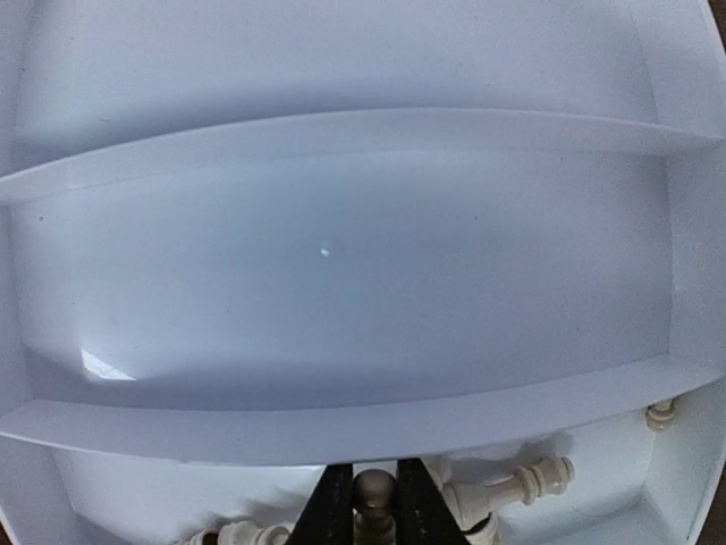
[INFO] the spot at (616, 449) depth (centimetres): 12
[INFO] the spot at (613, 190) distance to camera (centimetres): 12
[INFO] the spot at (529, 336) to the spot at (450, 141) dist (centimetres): 7
